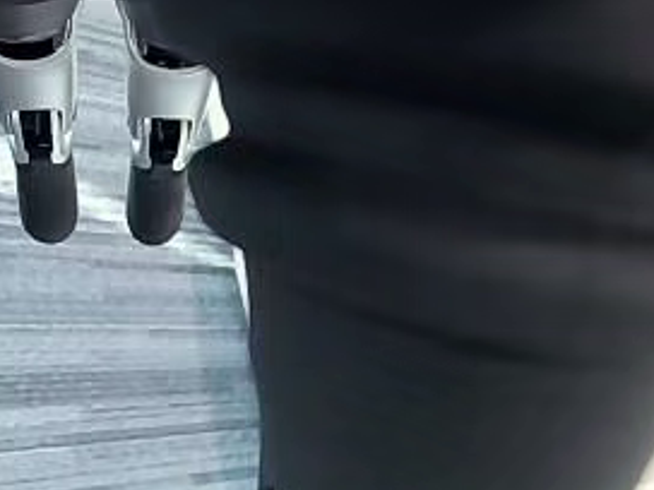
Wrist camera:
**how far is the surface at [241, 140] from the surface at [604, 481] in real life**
~3.9 centimetres

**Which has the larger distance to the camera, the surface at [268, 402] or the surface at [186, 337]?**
the surface at [186, 337]

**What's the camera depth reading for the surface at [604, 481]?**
~6.0 centimetres

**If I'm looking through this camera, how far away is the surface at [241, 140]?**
~6.1 centimetres

